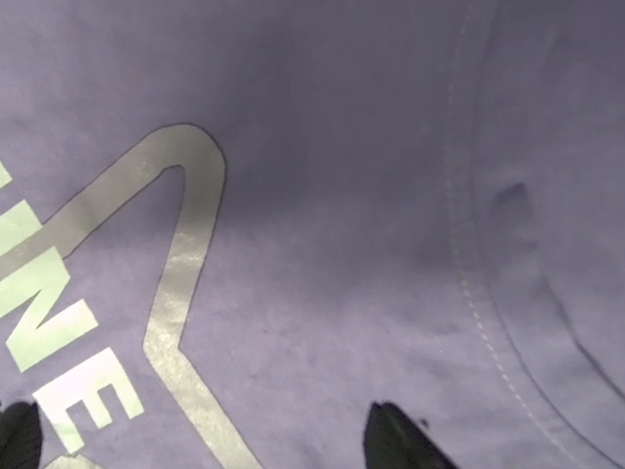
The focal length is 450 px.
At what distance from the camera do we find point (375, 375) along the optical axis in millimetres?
148

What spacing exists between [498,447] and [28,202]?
159mm

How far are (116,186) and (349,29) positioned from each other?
8.2 centimetres

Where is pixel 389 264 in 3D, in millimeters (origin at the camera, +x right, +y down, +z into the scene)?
(20, 7, 141)

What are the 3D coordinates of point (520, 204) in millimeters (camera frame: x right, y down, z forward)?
(55, -9, 141)

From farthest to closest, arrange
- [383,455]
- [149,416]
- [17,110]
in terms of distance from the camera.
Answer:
[149,416], [17,110], [383,455]

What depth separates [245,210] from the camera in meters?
0.13

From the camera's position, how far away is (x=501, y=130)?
5.34 inches

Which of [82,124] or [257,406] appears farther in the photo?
[257,406]

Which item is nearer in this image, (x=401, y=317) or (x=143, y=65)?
(x=143, y=65)

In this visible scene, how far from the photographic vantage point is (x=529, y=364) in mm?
151

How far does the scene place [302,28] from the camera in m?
0.12

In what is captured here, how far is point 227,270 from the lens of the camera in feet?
0.45

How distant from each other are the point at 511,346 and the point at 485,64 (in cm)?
7.5

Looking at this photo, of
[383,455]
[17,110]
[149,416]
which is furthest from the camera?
[149,416]

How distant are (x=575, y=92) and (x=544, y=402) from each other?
82mm

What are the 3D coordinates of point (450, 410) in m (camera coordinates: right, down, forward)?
(0.038, 0.047, 0.152)

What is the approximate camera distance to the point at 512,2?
5.06 inches

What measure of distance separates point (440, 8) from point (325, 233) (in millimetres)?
66

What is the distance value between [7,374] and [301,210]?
0.11 m

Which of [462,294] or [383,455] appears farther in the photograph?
[462,294]

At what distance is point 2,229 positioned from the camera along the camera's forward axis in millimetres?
128

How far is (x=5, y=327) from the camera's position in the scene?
0.442 feet
